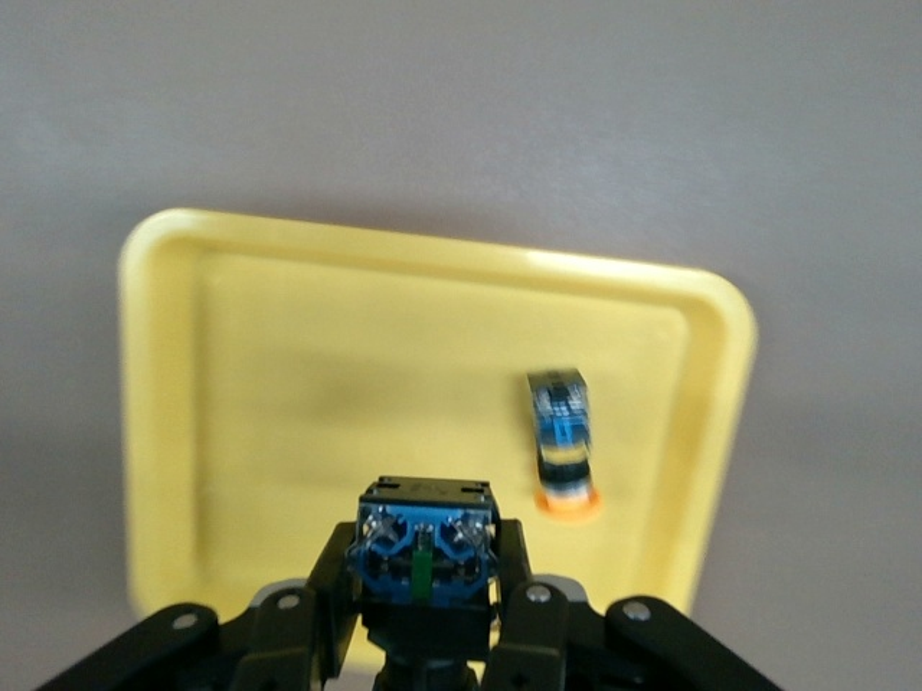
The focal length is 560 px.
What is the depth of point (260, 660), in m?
0.09
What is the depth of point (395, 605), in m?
0.13
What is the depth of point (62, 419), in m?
0.34
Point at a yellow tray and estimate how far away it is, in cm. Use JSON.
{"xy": [309, 360], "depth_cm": 32.7}
